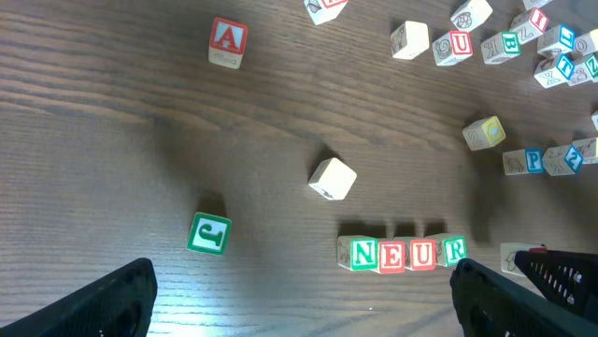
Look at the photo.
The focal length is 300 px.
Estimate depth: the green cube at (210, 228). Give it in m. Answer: 0.248 meters
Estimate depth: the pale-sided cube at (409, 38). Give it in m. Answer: 0.334 meters
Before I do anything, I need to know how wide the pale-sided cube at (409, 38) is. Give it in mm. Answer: 42 millimeters
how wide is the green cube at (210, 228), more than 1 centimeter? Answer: yes
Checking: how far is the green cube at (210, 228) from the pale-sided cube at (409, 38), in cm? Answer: 28.7 centimeters
